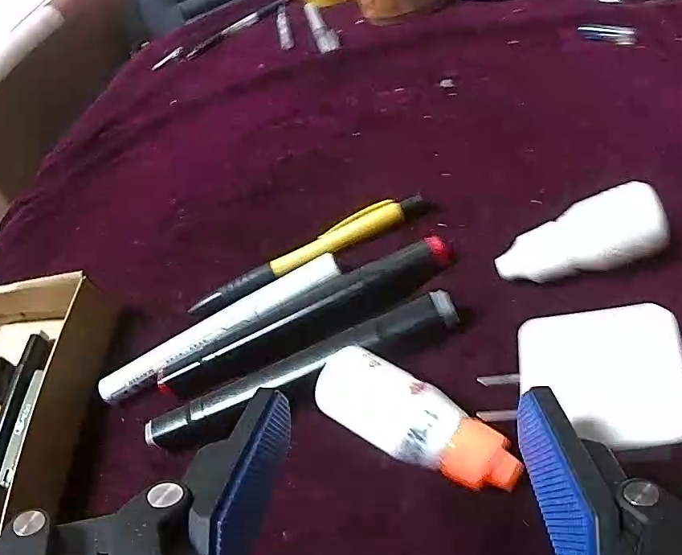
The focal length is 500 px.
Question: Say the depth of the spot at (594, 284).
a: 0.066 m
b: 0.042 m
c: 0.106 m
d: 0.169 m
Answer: d

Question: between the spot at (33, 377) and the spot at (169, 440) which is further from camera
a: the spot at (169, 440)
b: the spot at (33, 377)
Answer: b

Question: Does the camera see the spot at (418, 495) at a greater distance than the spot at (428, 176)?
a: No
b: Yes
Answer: a

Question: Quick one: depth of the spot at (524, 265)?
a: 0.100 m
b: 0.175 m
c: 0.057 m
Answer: b

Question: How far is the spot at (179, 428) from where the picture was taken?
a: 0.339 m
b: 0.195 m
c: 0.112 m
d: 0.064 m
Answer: b

